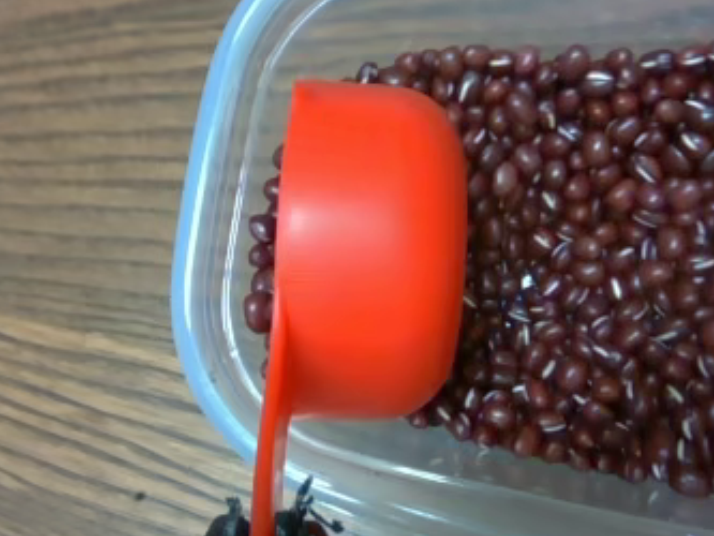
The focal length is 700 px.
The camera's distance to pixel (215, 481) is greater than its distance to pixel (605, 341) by 4.3 centimeters.
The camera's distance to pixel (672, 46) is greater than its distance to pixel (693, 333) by 3.8 centimeters.
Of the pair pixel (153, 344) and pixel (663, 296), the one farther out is pixel (153, 344).
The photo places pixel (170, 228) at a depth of 21.8 centimeters.
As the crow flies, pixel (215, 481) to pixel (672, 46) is 17.2 centimeters.
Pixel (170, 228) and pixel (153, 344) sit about 3.7 centimeters from each other.
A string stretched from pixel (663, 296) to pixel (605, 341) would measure 1.5 centimeters.
